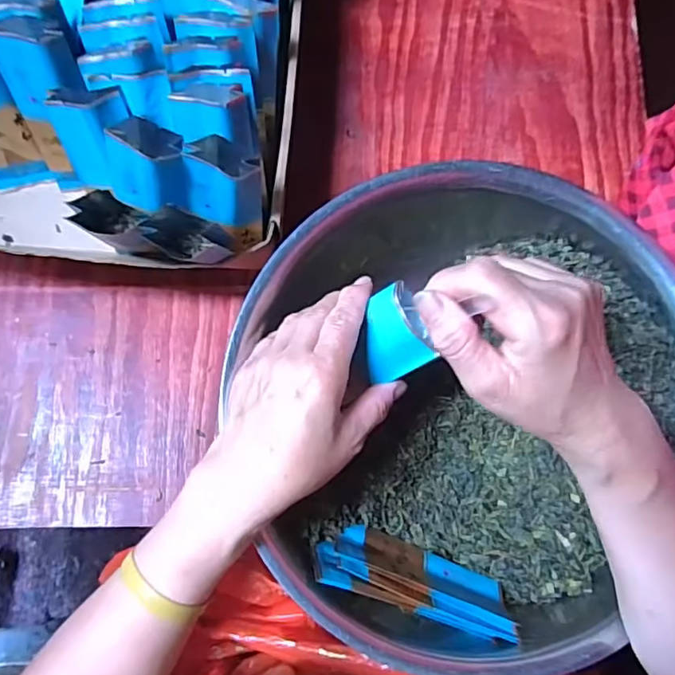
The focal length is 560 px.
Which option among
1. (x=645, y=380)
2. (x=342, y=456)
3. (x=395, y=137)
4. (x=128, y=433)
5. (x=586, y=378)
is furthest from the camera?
(x=395, y=137)

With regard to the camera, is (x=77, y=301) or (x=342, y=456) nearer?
(x=342, y=456)

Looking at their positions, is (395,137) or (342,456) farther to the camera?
(395,137)

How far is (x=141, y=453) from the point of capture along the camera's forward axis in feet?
1.402

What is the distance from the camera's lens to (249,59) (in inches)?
15.62

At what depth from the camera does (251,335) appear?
1.204 feet

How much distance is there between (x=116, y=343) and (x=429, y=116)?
0.339 meters

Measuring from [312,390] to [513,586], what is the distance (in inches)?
9.14

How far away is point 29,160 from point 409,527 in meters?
0.413

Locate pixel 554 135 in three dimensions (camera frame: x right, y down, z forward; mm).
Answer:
(196, -178, 538)

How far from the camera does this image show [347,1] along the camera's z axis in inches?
21.35

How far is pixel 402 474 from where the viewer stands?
411mm

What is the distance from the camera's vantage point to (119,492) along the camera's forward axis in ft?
1.374

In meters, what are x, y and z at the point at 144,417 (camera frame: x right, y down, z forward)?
(-0.155, 0.066, 0.436)

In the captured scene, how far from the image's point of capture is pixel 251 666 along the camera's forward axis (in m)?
0.387

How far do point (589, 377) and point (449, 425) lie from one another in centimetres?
15.6

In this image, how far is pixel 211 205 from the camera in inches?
15.42

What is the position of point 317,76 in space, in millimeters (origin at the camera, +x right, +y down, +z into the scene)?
(-19, -225, 520)

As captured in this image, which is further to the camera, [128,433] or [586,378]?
[128,433]

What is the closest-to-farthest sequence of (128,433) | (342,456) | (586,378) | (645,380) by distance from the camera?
1. (586,378)
2. (342,456)
3. (645,380)
4. (128,433)

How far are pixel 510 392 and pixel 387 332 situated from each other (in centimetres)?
8.5

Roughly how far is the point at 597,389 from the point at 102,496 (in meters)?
0.355

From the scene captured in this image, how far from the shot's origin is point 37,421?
0.424m
